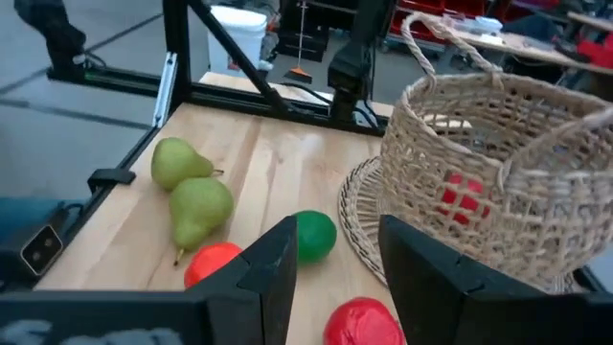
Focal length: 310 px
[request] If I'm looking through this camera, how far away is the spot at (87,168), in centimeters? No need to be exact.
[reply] 157 cm
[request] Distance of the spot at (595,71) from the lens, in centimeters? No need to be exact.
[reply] 242 cm
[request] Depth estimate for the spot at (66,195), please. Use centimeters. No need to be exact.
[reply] 141 cm
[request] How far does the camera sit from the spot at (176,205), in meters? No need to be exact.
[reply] 0.39 m
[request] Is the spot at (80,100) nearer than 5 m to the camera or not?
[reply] Yes
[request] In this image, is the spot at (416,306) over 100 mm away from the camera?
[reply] No
